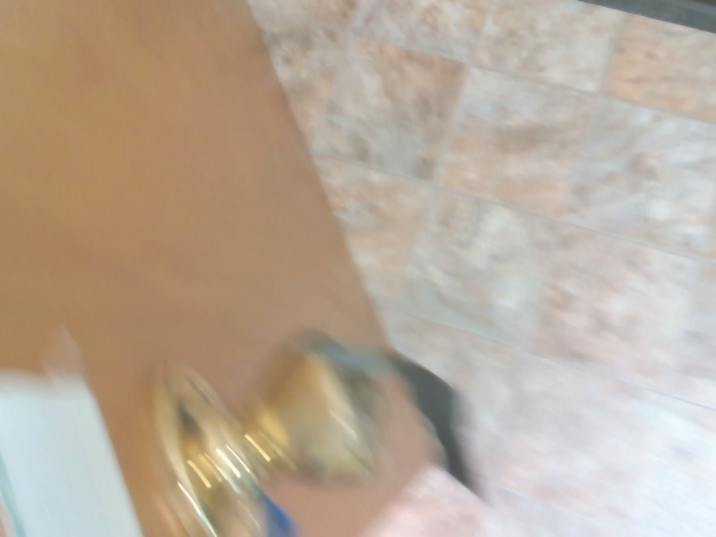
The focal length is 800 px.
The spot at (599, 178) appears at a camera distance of 1.177 m.
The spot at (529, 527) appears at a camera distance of 1.115 m.
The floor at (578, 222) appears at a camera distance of 1.171 m.
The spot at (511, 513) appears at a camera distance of 1.121 m.
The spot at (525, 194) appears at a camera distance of 1.187 m.
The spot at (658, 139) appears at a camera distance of 1.175 m.
